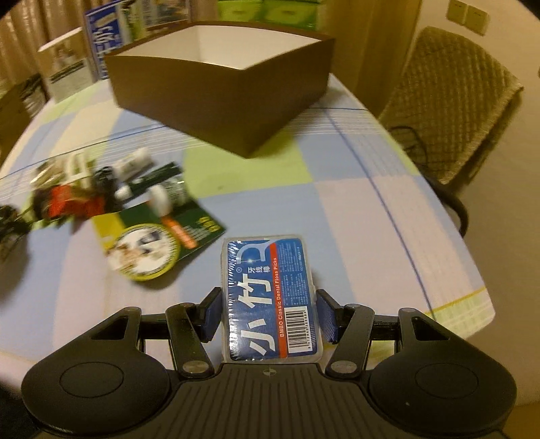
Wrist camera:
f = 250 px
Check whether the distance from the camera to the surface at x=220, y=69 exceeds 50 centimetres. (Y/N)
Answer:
N
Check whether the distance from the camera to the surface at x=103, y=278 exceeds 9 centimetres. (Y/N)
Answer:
Y
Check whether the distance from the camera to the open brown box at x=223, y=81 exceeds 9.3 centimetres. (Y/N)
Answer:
Y
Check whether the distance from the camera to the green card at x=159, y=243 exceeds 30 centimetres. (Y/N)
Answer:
N
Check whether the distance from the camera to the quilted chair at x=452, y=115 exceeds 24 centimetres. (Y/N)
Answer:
Y
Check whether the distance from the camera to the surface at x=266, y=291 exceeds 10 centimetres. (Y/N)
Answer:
Y
